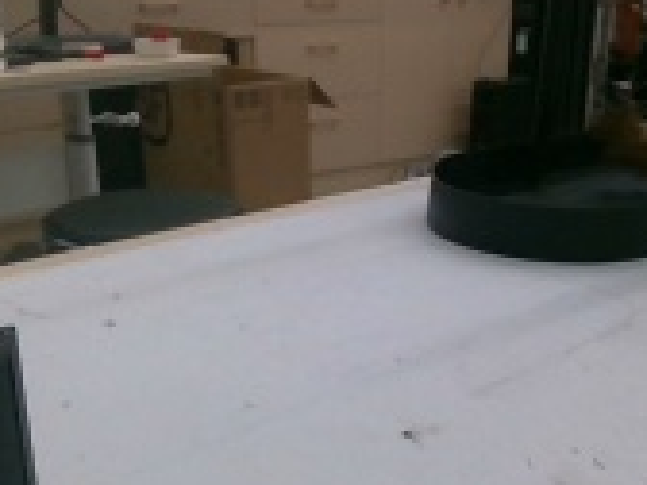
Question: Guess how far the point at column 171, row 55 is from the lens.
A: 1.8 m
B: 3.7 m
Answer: A: 1.8 m

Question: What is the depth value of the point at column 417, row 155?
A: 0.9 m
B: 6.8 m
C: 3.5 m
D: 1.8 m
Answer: C: 3.5 m

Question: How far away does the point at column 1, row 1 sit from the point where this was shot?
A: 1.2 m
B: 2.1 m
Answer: B: 2.1 m

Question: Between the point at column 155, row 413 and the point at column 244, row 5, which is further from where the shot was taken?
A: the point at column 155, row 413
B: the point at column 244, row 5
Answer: B: the point at column 244, row 5

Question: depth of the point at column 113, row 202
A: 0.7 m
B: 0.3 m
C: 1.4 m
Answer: C: 1.4 m

